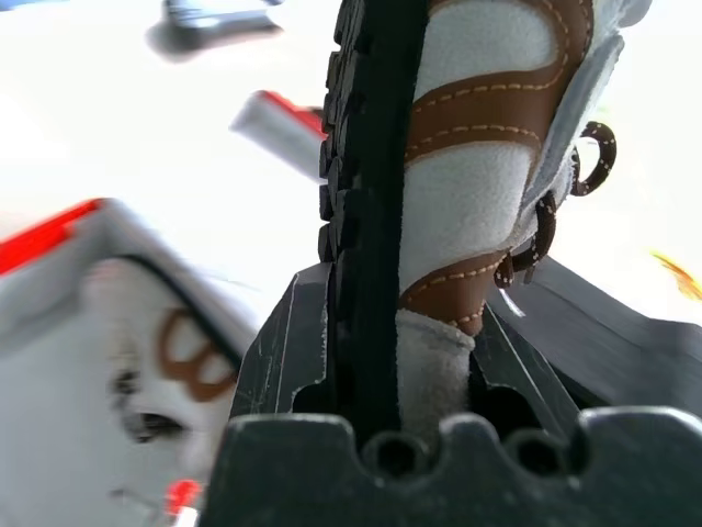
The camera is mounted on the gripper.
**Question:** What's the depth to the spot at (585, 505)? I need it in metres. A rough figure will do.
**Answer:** It's 0.05 m away.

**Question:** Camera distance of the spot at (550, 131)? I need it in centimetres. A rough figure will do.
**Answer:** Roughly 6 cm from the viewpoint.

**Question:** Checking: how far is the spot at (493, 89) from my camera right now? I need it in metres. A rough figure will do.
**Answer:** The spot at (493, 89) sits about 0.06 m away.

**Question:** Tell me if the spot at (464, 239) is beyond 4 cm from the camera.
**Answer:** Yep

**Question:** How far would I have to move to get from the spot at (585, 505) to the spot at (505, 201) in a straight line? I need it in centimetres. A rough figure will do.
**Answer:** About 4 cm apart.

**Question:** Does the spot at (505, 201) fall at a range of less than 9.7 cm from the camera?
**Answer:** Yep

